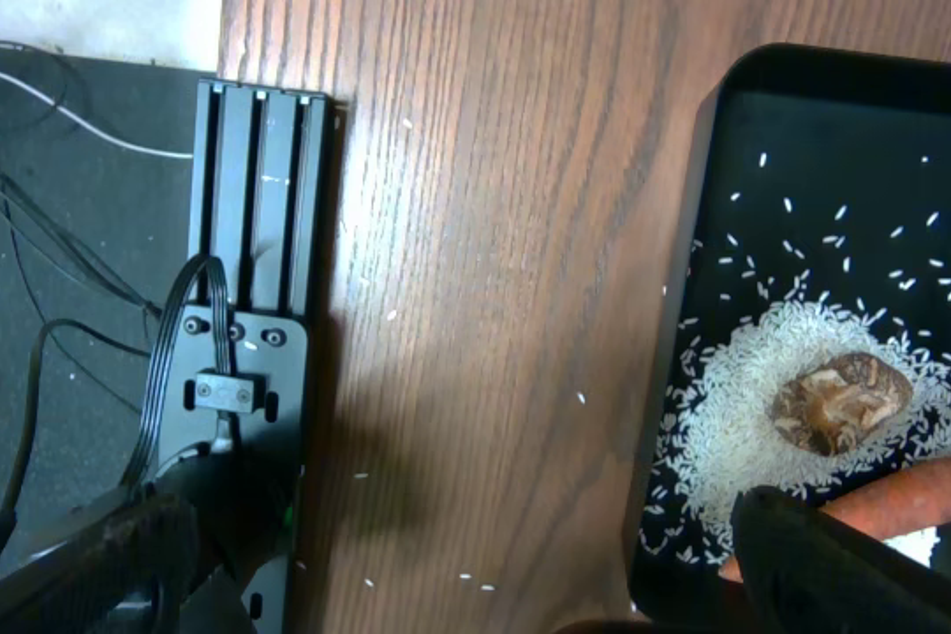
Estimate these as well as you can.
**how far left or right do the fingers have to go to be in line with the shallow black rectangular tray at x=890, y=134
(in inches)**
right 8.0 inches

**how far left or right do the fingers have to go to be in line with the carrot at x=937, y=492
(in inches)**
right 9.1 inches

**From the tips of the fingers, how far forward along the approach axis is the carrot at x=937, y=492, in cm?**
14.1 centimetres

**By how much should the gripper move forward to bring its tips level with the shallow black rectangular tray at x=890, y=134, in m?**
0.213 metres

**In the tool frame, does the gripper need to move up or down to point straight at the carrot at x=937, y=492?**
down

